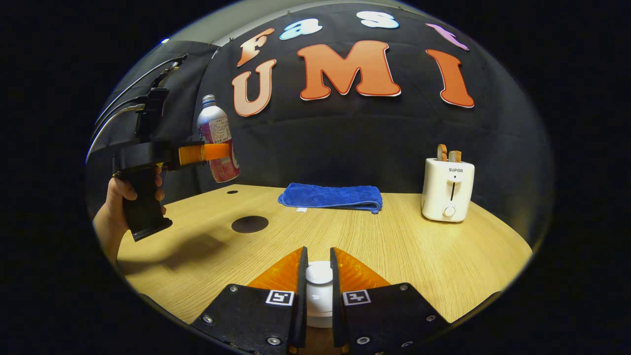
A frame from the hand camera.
Between the point at (343,68) and the point at (308,207), what's the distance?
A: 273 millimeters B: 539 millimeters
Answer:
B
Between the point at (207,244) and the point at (320,123), what's the distance?
A: 520 millimeters B: 844 millimeters C: 1368 millimeters
Answer:
A
Between the point at (262,250) and the point at (309,93), what's the distance?
A: 548 millimeters B: 317 millimeters
Answer:
A
What depth would a depth sensor at the camera report for the point at (309,93)?
A: 225 millimeters B: 473 millimeters
Answer:
B
